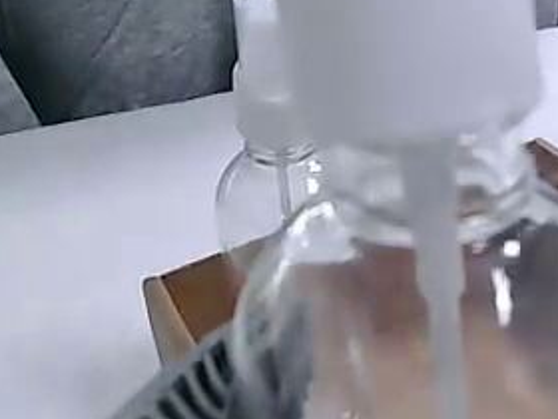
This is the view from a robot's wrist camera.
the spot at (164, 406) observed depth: 14.2 centimetres
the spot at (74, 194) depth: 43.3 centimetres
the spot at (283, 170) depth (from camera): 25.5 centimetres
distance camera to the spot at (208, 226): 40.0 centimetres
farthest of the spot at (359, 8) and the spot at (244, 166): the spot at (244, 166)
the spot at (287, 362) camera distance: 13.7 centimetres
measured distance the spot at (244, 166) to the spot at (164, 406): 12.9 centimetres
